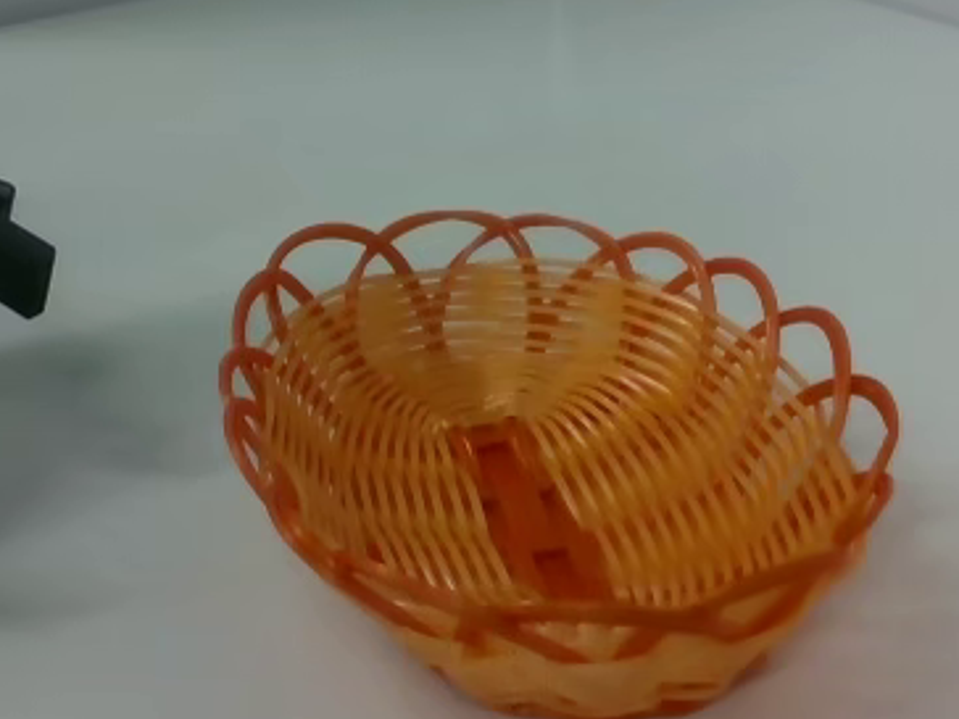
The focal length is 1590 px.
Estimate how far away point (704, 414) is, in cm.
35.1
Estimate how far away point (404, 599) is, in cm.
26.6
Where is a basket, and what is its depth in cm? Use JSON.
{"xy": [567, 472], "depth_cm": 35.6}
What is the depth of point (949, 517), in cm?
34.2
